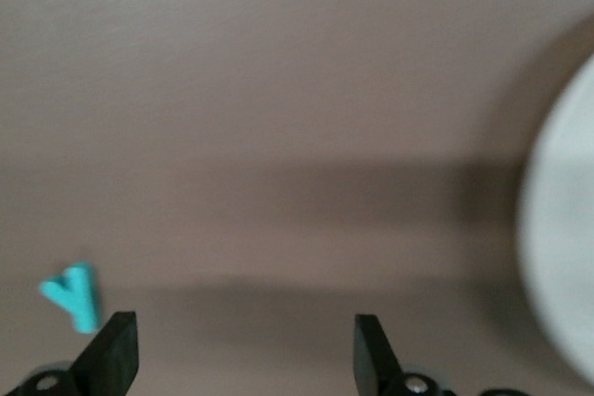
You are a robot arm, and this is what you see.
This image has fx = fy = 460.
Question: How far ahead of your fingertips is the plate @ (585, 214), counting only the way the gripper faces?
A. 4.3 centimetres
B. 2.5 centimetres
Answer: A

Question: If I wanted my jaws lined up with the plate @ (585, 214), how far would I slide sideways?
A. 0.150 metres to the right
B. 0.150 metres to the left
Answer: A

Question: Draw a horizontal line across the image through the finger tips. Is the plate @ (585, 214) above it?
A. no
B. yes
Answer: B

